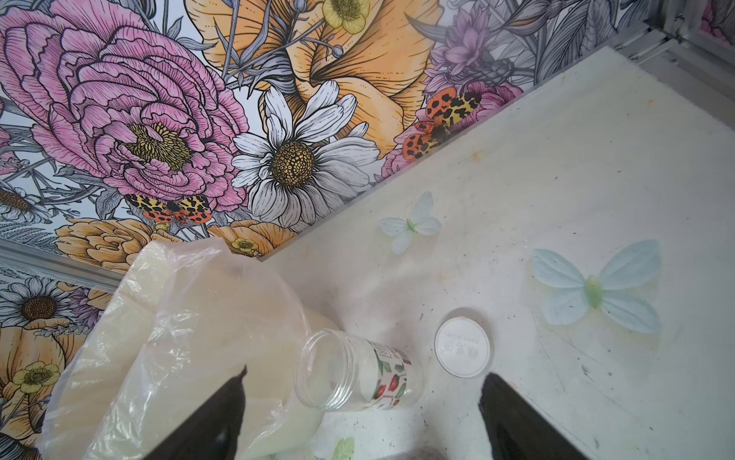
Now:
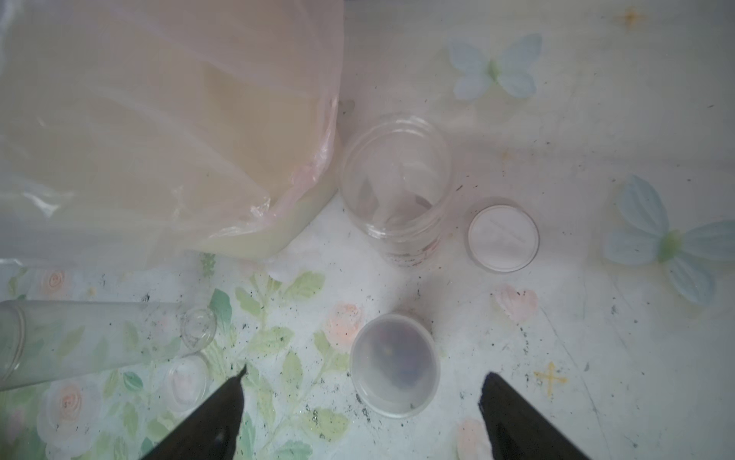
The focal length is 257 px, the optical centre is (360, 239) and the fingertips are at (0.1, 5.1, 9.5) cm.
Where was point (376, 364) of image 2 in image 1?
out of view
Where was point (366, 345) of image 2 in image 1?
out of view
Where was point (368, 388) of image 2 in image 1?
out of view
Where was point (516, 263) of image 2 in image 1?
[481, 363]
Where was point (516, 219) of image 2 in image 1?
[463, 325]
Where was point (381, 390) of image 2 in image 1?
out of view
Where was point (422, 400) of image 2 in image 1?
out of view
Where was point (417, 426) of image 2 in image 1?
out of view
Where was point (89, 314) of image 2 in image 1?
out of view
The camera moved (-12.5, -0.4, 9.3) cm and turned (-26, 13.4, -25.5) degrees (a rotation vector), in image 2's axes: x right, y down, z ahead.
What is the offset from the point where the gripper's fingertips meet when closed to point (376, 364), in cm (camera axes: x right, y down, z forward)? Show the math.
In image 1: out of view, so can't triangulate
Depth by eye ≈ 15.8 cm
Right of the camera ≈ 1.0 cm
Down from the camera ≈ 7.1 cm
From the fingertips = (right, down, depth) - fingertips = (1.0, 7.1, 15.8) - (0.1, 5.1, 9.5) = (0.9, 2.0, 6.3) cm
Between the fingers? no
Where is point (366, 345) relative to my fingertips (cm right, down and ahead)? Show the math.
In image 1: out of view, so can't triangulate
Depth by eye ≈ 16.3 cm
Right of the camera ≈ 0.4 cm
Down from the camera ≈ 6.2 cm
From the fingertips = (right, down, depth) - fingertips = (0.4, 6.2, 16.3) - (0.1, 5.1, 9.5) = (0.3, 1.1, 6.8) cm
Between the fingers? no
